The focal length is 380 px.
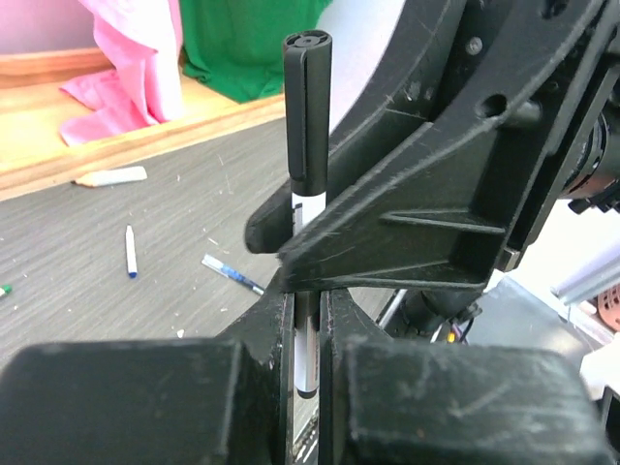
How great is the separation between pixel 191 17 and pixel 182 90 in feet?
0.443

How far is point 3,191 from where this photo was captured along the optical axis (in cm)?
49.1

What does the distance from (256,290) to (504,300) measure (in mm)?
482

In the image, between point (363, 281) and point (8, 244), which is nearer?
point (363, 281)

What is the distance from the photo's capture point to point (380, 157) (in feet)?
0.468

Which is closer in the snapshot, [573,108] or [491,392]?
[491,392]

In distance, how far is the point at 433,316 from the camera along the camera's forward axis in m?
0.559

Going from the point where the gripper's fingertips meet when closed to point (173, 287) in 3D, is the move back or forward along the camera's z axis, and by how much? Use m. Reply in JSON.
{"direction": "forward", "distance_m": 0.361}

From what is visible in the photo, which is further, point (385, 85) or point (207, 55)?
point (207, 55)

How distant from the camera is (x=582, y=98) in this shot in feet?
0.388

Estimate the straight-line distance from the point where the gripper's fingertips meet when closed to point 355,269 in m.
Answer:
0.035

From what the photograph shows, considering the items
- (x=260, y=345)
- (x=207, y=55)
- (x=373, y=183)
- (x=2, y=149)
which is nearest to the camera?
(x=260, y=345)

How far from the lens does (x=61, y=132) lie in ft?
1.913

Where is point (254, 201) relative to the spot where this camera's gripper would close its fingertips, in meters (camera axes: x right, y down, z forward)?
(-0.094, -0.074, 0.508)

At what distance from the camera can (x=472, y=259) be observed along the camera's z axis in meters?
0.139

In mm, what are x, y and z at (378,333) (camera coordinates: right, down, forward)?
(16, 23, 86)

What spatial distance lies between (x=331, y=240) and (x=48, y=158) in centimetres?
54.6

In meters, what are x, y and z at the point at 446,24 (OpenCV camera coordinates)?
(0.049, -0.075, 0.135)

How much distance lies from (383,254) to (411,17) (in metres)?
0.093

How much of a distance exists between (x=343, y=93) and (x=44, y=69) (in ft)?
1.800

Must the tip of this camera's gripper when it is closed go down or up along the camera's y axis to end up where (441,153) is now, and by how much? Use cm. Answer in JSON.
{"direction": "up", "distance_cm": 4.0}

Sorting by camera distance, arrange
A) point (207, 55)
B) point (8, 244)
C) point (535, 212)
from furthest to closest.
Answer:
point (207, 55) → point (8, 244) → point (535, 212)

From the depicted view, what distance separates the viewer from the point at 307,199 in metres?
0.110

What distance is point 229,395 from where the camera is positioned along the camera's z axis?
0.112ft

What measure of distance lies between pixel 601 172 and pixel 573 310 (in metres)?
0.730

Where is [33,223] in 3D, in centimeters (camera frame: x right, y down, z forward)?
(-36.6, -1.4, 49.5)

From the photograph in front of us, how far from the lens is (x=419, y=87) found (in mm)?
140
